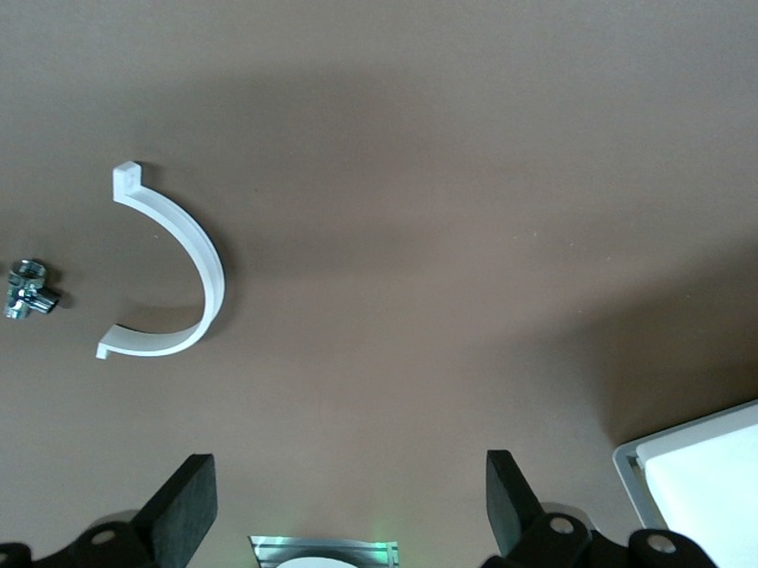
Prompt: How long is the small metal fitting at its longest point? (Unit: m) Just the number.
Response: 0.046

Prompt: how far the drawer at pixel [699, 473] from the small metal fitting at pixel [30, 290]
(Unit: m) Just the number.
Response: 0.631

